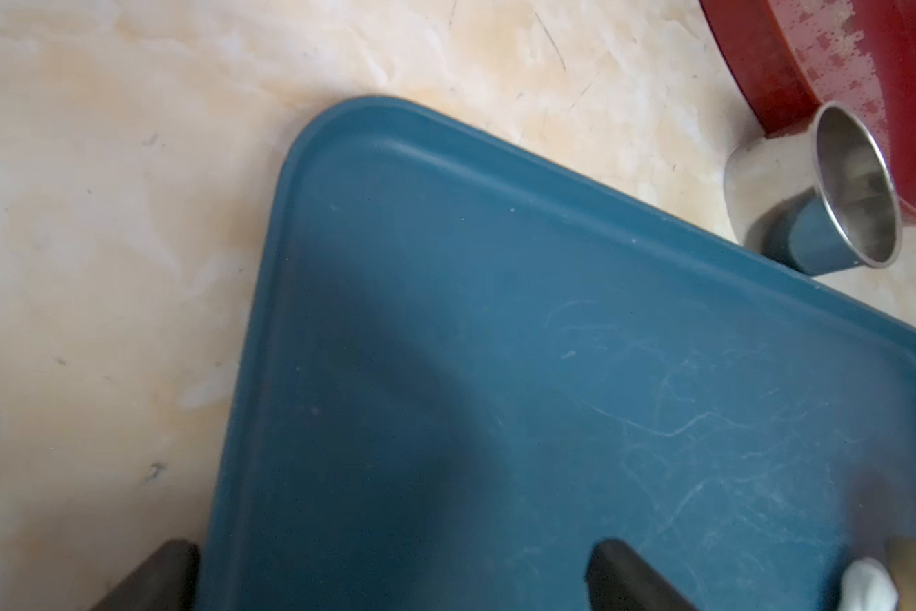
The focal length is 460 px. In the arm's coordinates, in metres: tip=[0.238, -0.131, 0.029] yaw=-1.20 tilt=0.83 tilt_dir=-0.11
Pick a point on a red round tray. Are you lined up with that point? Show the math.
Red round tray: at (831, 27)
Spot straight below the gripper: (359, 551)
Offset right in the image ≈ 0.326 m
Offset up in the image ≈ 0.266 m
Image right, in the arm's axes = (cos(yaw), sin(yaw)) = (cos(-1.20), sin(-1.20)) = (0.362, -0.932)
Image up, in the arm's axes = (-sin(yaw), cos(yaw)) = (0.932, 0.362)
Move = offset right · image right + offset up · image up = 0.326 · (0.362, -0.932) + 0.266 · (0.932, 0.362) = (0.366, -0.208) m
Goal = tip + move = (0.238, -0.131) + (0.366, -0.208) = (0.604, -0.339) m
Distance to move = √(0.366² + (-0.208)²) = 0.421 m
Lined up (within 0.02 m)? 0.421 ≥ 0.02, so no
